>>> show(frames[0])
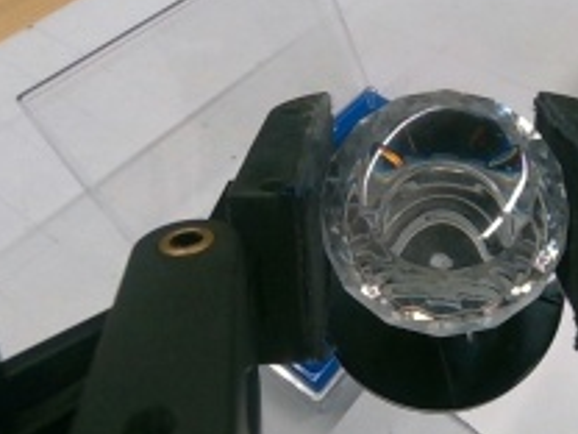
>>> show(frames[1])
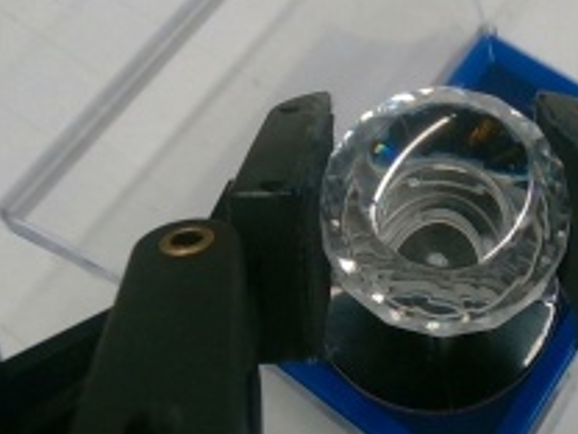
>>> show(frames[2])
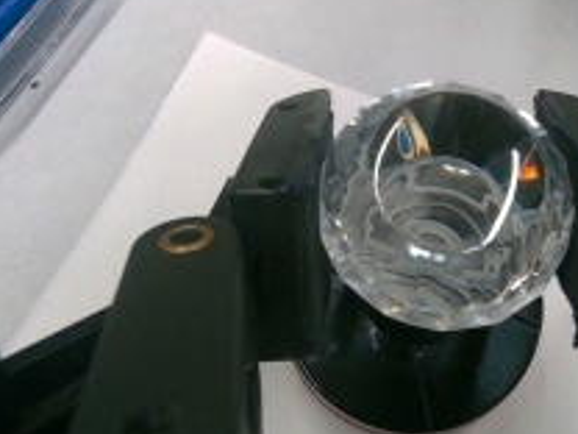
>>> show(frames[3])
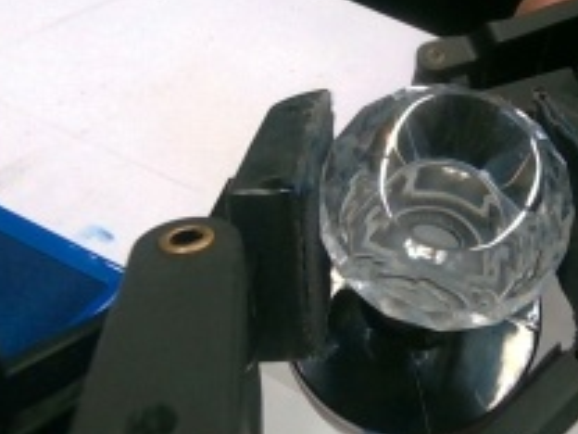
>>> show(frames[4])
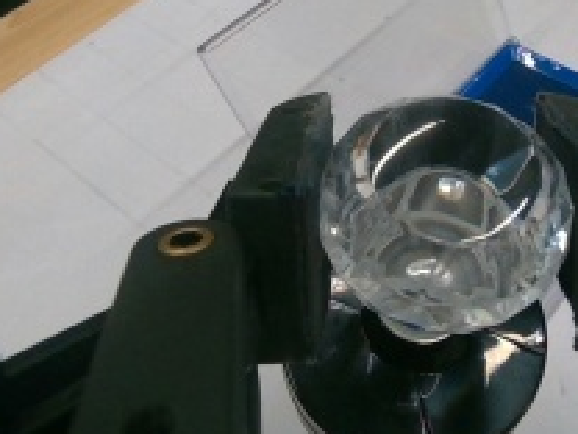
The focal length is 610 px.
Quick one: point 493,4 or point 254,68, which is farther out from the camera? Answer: Point 493,4.
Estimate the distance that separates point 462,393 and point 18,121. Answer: 12.2 inches.
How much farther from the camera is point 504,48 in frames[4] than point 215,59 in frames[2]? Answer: 4.4 inches.
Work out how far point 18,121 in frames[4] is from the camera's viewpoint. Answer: 13.7 inches.
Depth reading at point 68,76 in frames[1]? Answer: 9.9 inches.
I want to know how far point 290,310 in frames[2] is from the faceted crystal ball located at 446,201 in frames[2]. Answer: 1.1 inches.
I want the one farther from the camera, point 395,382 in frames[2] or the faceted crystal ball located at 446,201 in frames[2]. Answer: Point 395,382 in frames[2].
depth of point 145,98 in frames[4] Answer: 13.2 inches.
